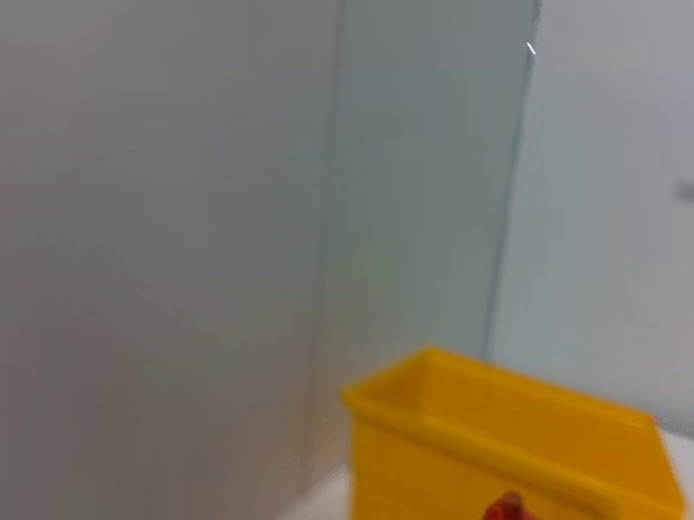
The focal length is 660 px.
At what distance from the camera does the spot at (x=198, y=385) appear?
around 0.411 m
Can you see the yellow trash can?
yes
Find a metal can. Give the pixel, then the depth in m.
metal can not found
